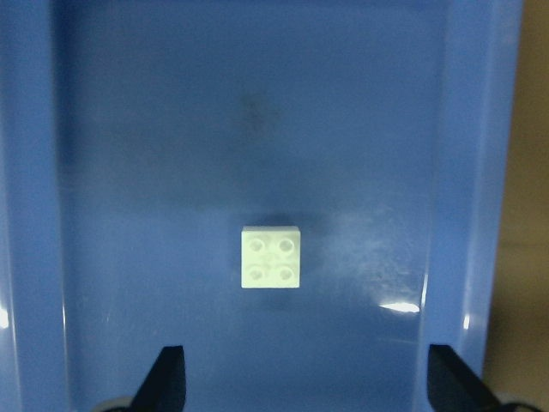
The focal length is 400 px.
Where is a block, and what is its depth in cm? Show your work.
Position in the image: (271, 248)
Edges: (270, 227), (270, 287)
Span in the image = 287 − 227 = 60 px
Physical span ≈ 3.6 cm
Depth = focal length × physical span / span in the image = 400 × 3.6 / 60 = 24.0 cm
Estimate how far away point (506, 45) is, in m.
0.229
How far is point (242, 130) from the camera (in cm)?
24.2
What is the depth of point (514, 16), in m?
0.227
